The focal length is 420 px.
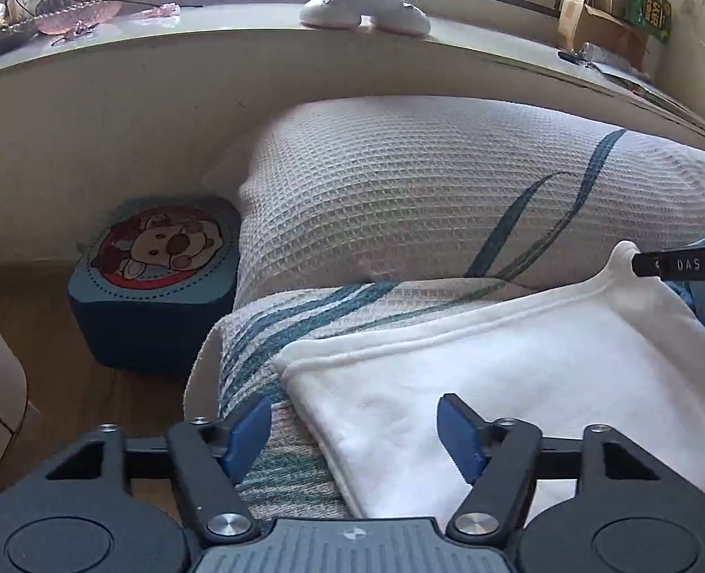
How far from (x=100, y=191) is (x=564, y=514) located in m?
0.78

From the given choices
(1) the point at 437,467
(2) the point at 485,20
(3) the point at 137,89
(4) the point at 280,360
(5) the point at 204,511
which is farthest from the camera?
(2) the point at 485,20

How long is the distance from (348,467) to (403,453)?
0.03 metres

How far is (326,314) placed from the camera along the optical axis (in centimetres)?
28.6

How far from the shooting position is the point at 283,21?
1.865 ft

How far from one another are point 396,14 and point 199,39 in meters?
0.29

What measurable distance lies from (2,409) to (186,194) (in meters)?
0.45

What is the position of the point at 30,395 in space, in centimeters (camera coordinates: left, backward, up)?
(58.8, -58.3, -19.1)

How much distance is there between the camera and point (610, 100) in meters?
0.59

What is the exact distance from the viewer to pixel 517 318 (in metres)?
0.29

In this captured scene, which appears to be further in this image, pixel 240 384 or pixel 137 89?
pixel 137 89

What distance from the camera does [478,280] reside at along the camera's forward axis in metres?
0.34

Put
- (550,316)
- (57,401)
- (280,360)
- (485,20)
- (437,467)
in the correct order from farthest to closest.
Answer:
1. (485,20)
2. (57,401)
3. (550,316)
4. (280,360)
5. (437,467)

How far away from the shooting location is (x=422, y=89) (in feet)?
1.89

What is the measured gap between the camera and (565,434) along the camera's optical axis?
213 millimetres

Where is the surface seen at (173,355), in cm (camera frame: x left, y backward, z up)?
(25.3, -55.4, -9.6)

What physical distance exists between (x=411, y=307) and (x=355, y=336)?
6.8 centimetres

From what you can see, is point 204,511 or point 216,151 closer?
point 204,511

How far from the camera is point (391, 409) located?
0.692 ft

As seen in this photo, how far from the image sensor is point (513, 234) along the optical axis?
1.119 ft

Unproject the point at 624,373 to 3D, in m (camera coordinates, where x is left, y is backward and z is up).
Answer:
(-0.195, -0.252, -0.060)

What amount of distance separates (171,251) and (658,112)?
2.953 ft

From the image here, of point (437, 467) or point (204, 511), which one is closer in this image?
point (204, 511)
